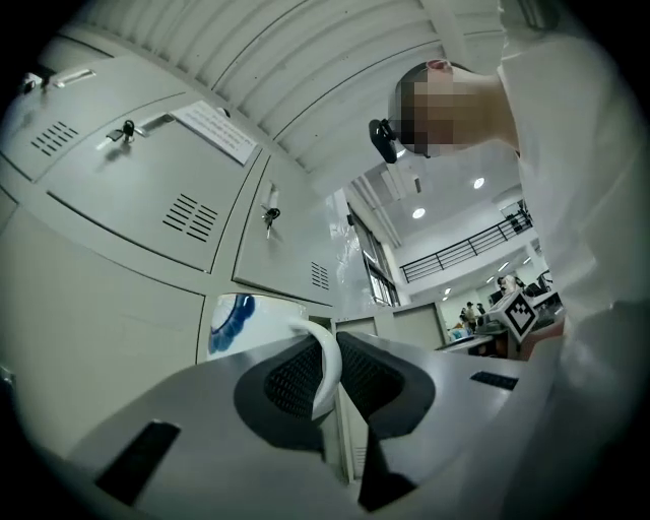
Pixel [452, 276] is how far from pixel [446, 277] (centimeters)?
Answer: About 23.3cm.
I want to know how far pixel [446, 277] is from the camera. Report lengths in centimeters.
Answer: About 475.1cm.
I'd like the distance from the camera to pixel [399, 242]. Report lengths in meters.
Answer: About 6.196m.
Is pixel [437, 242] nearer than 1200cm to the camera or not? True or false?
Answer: True.
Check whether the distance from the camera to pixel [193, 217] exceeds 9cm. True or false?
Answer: True.
